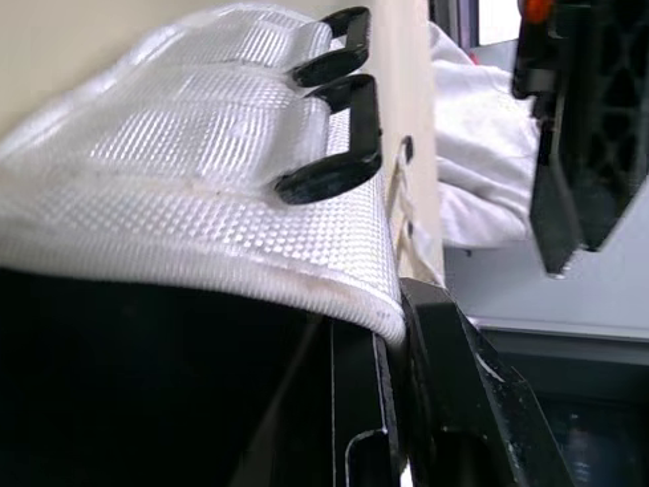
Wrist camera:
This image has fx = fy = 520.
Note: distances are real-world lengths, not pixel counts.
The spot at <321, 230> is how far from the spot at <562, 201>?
About 4.0in.
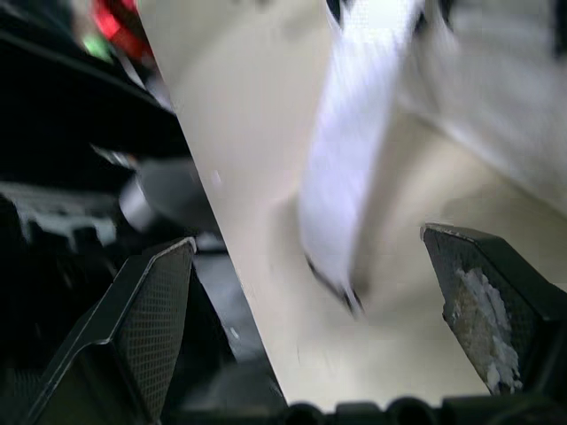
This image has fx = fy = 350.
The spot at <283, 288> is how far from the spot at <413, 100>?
About 3.6in.
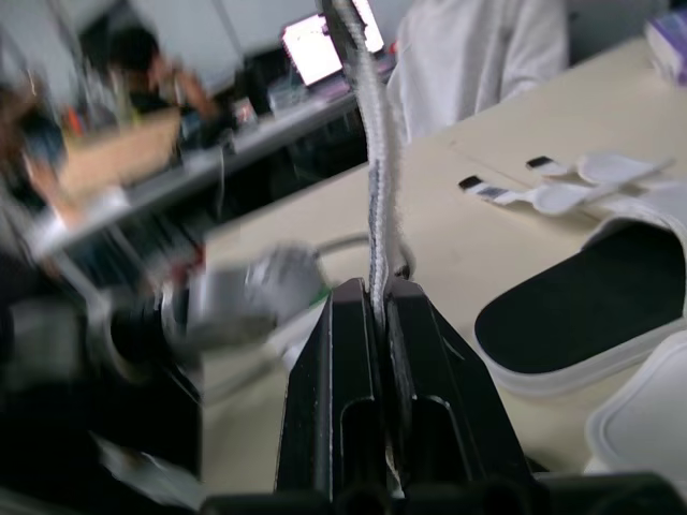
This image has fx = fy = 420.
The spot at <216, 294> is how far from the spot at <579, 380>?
About 9.4in.
